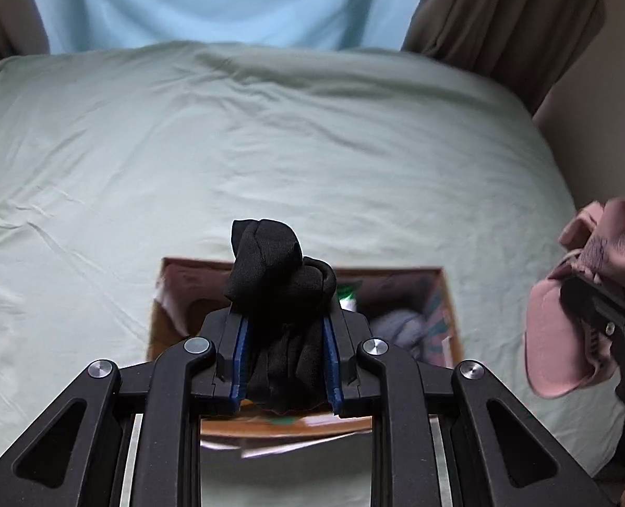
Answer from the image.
### Quick one: depth of the bed at 130,178?
around 17.3 inches

### i need the depth for pixel 326,329
around 3.7 inches

### Tell which is farther away: pixel 153,239 or pixel 113,329.
pixel 153,239

### Depth comparison between pixel 117,205 and the open cardboard box at 441,290: which is farther?
pixel 117,205

### ok so pixel 309,105 and pixel 259,5, which one is further away from the camera in this shot
pixel 259,5

